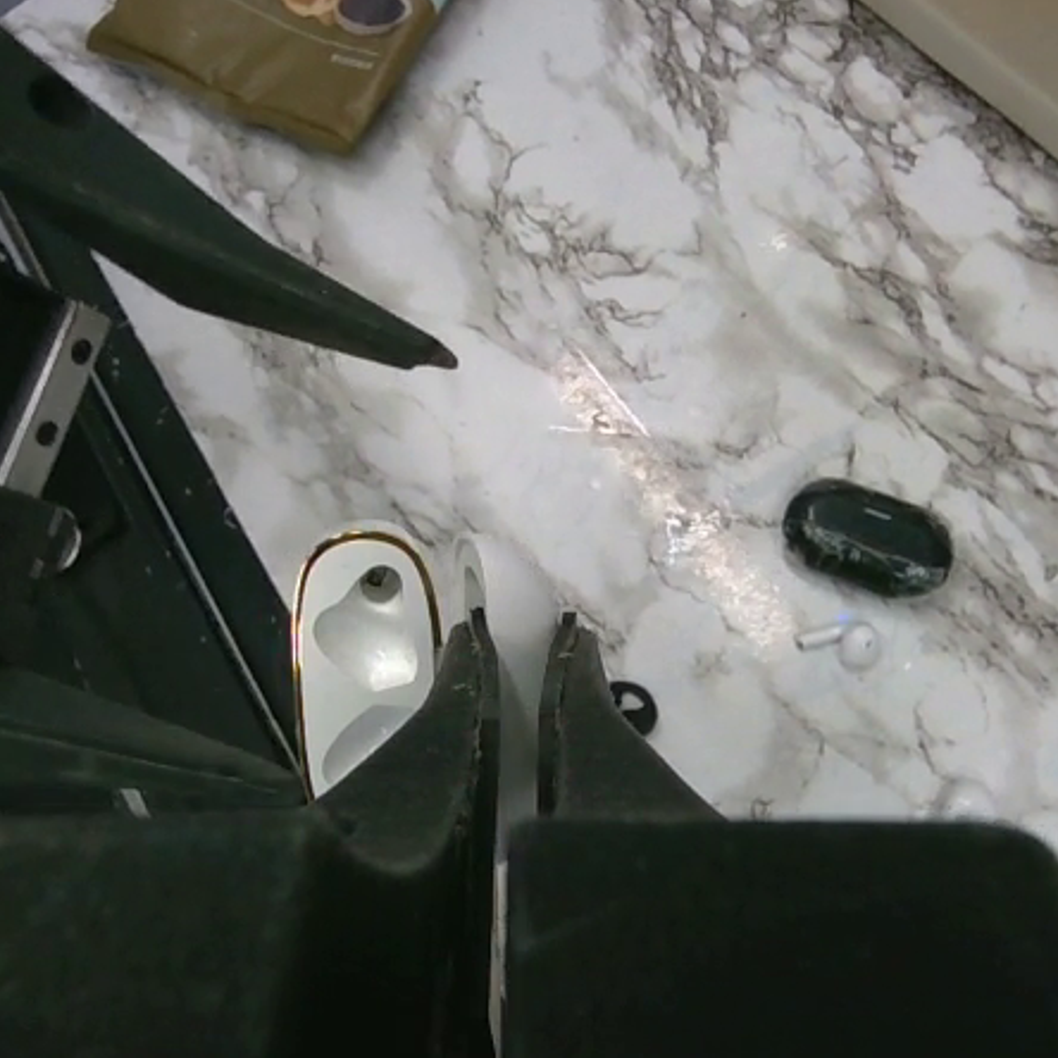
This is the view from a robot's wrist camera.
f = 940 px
Input: For a two-finger grasp, how wide is the black oval charging case?
Output: 1.5 in
Input: how long is the black oval charging case
Output: 2.6 in
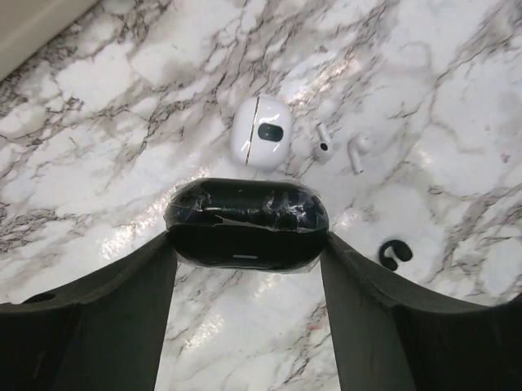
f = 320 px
Input: For a two-finger grasp, how wide is the charging case at pixel (263,121)?
Output: 1.7 in
